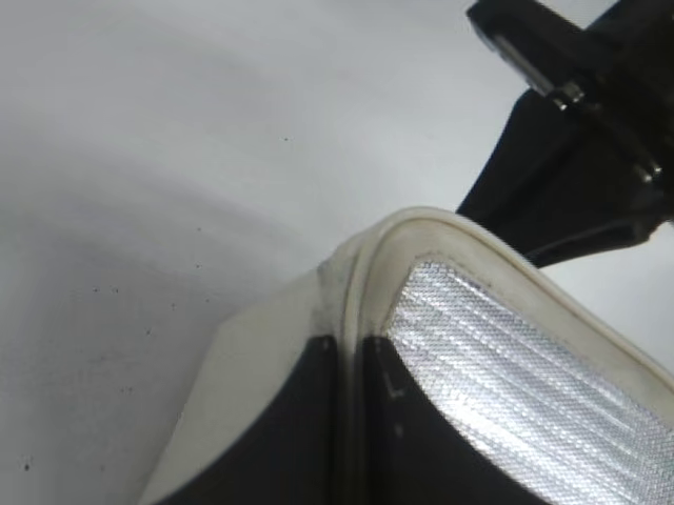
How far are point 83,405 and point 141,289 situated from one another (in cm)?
5.5

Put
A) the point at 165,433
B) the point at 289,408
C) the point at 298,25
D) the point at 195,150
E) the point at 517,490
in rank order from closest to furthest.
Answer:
the point at 517,490, the point at 289,408, the point at 165,433, the point at 195,150, the point at 298,25

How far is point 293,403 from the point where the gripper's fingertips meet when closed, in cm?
3.5

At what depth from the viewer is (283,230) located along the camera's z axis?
0.947 ft

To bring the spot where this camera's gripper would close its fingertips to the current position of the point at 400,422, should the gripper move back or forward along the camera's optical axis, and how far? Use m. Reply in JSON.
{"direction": "back", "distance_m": 0.038}

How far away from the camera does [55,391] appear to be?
22.2cm

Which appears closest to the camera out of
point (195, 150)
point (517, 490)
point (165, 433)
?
point (517, 490)

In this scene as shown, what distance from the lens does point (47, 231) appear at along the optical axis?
0.24 m

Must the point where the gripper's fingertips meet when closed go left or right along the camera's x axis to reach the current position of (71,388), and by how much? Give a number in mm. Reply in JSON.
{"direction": "left", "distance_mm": 117}

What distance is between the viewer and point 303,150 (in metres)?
0.31

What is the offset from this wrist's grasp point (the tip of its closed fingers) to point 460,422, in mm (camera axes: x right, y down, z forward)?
(40, 29, 60)

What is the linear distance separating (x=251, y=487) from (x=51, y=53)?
0.28m

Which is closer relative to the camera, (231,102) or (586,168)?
(586,168)

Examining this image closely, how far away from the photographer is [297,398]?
0.291 feet

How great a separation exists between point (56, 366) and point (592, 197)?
0.725ft

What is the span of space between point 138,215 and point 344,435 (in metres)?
0.20

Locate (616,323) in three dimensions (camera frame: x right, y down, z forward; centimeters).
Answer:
(18.9, 6.0, 35.4)

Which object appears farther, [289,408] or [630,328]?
[630,328]

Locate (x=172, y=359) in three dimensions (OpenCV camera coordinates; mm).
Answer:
(-77, 58, 244)

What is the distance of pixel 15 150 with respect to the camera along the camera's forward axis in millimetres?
250

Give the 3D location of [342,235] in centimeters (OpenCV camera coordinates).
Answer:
(0.3, 0.0, 30.2)

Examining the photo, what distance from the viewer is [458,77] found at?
0.39 metres

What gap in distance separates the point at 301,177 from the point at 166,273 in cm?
9.6

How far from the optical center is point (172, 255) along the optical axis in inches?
10.28

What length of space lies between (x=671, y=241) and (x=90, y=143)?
0.41 m

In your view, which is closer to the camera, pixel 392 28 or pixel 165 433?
pixel 165 433

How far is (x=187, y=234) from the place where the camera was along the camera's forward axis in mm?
268
